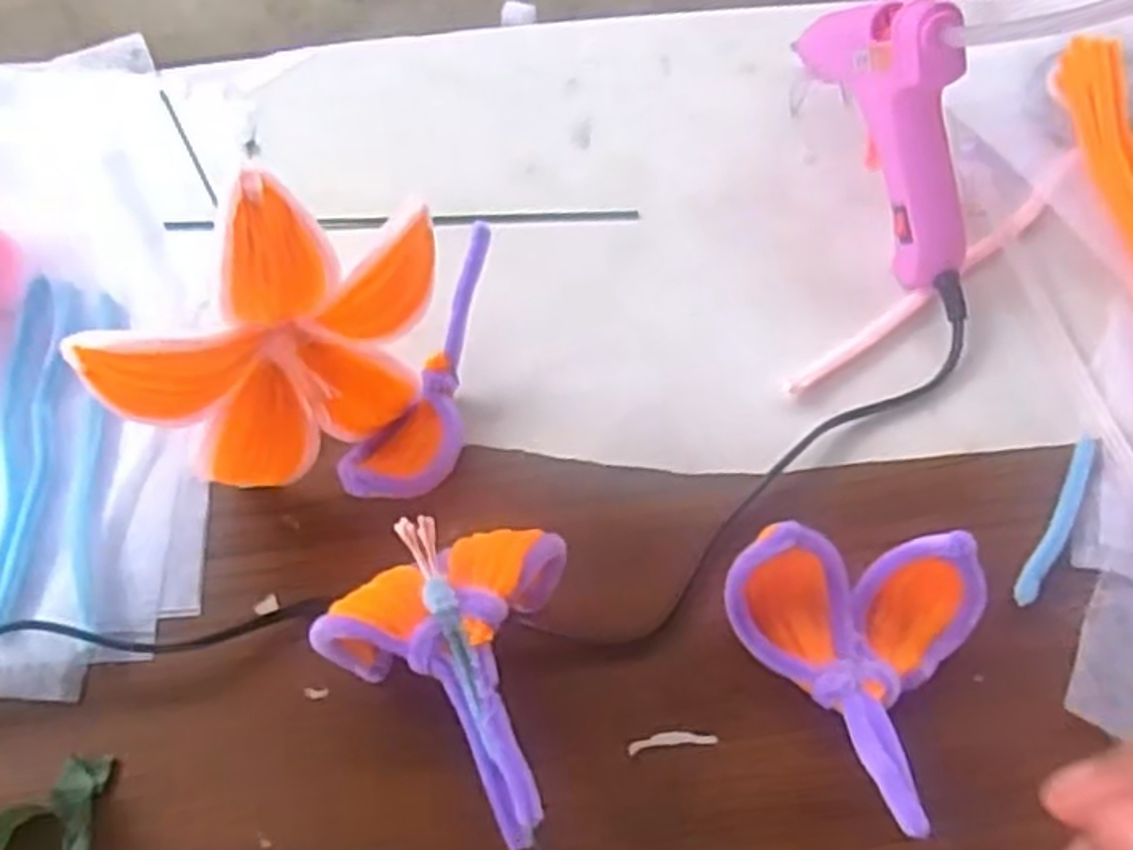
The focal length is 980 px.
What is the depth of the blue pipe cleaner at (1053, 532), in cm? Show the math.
Opposite edges: (1095, 439), (1021, 607)
Actual size ≈ 6.7 cm
Apparent size = √((1095 − 1021)² + (607 − 439)²) = 184 px
Depth = focal length × actual size / apparent size = 980 × 6.7 / 184 = 35.7 cm
